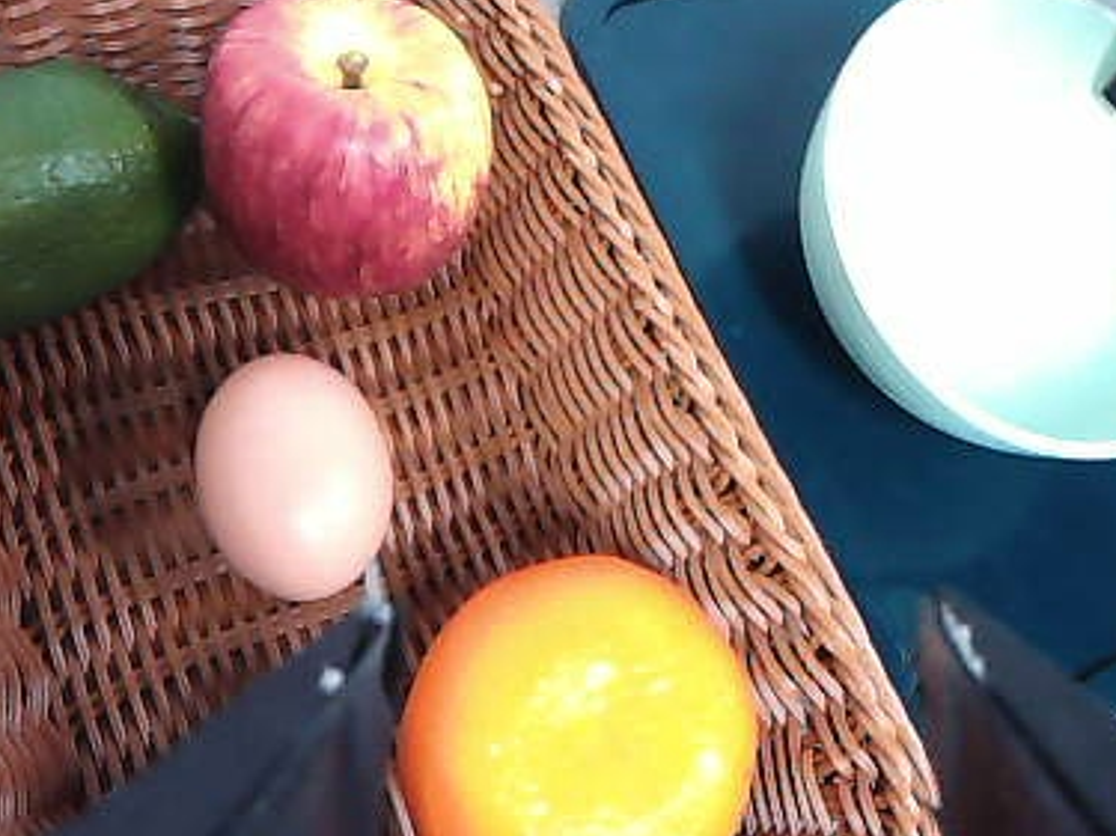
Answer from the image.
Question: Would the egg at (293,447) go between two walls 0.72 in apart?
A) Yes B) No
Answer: B

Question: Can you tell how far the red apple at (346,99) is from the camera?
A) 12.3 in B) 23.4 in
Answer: A

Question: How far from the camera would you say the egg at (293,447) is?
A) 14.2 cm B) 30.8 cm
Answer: B

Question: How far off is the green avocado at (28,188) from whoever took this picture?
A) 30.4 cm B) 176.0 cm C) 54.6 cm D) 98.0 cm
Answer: A

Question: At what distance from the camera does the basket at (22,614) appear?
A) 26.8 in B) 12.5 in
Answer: B

